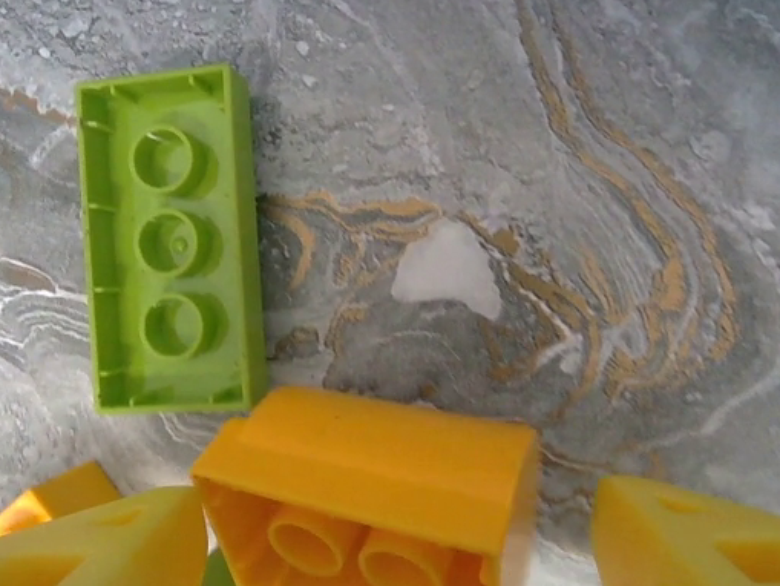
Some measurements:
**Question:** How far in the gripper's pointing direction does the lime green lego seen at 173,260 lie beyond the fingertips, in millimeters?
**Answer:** 38 millimeters.

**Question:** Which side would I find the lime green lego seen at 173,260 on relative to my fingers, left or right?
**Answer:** Left.

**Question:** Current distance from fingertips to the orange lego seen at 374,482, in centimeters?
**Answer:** 0.9 centimeters.

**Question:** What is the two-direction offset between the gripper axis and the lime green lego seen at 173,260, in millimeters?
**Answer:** 43 millimeters left, then 26 millimeters up.

